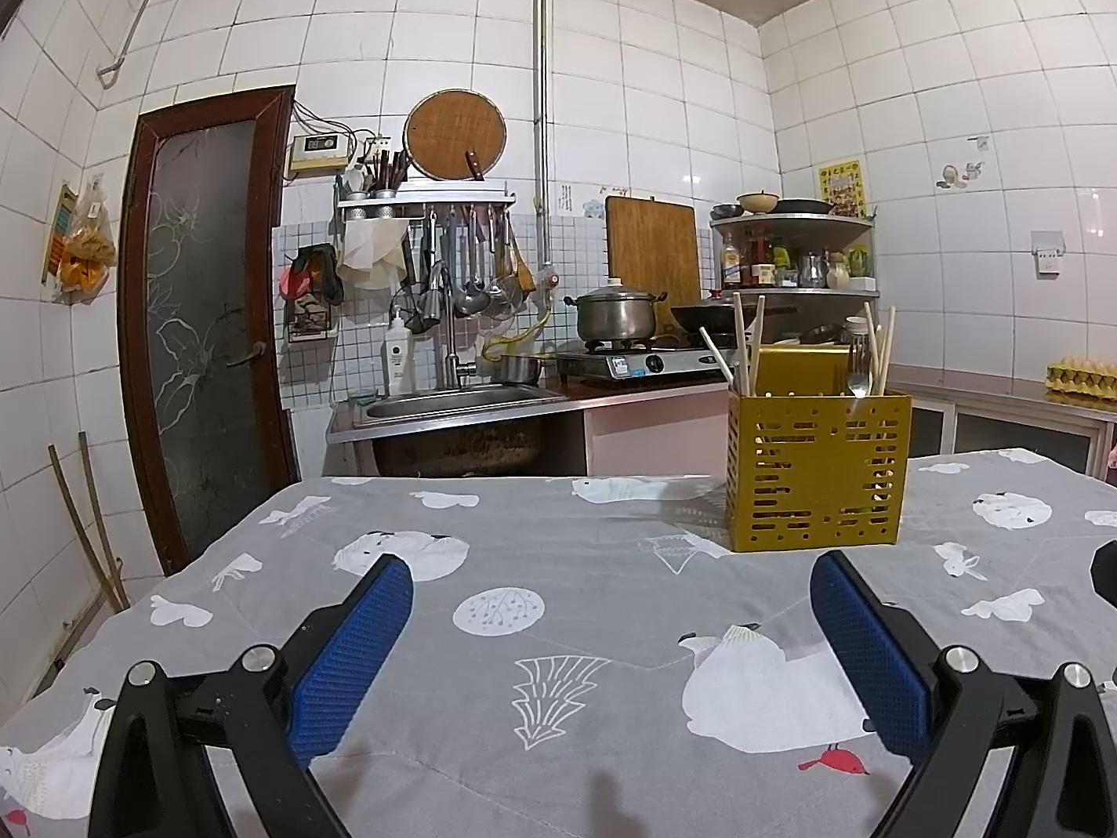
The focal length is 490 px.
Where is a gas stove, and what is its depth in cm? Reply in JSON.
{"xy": [614, 363], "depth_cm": 128.8}
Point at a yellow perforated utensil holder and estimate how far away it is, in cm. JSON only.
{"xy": [814, 473], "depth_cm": 36.3}
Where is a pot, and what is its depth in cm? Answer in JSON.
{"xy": [610, 313], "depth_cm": 142.4}
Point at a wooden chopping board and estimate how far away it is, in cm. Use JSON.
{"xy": [654, 254], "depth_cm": 187.1}
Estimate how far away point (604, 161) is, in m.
1.731
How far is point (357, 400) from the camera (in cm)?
133.4
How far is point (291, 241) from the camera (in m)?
1.234
